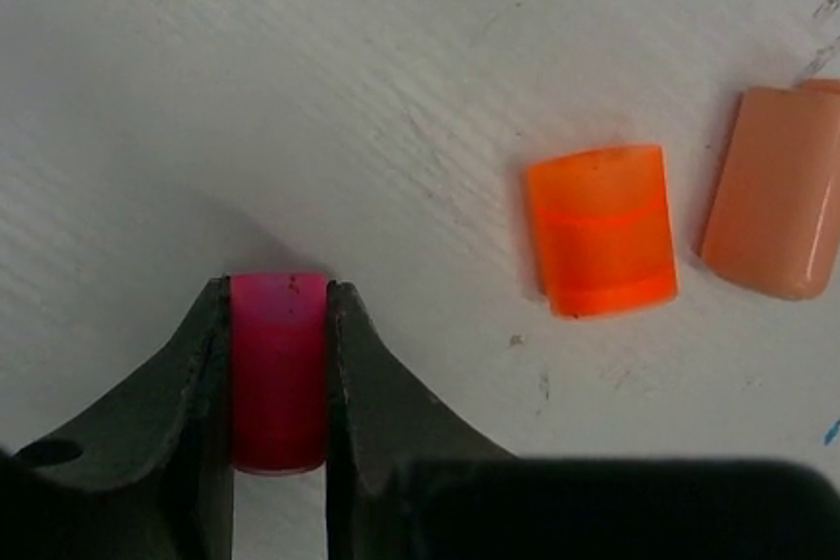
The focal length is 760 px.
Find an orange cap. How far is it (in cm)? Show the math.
Pixel: (601, 226)
Endpoints: (591, 151), (610, 311)
Size in pixels = √((610 - 591)² + (311 - 151)²) = 161 px
Actual size ≈ 3.1 cm
Distance from the camera = focal length · actual size / size in pixels = 760 · 3.1 / 161 = 14.6 cm
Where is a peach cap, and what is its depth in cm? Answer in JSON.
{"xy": [788, 178], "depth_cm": 14.1}
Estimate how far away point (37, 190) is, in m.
0.145
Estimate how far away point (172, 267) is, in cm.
14.9
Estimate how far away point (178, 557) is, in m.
0.080
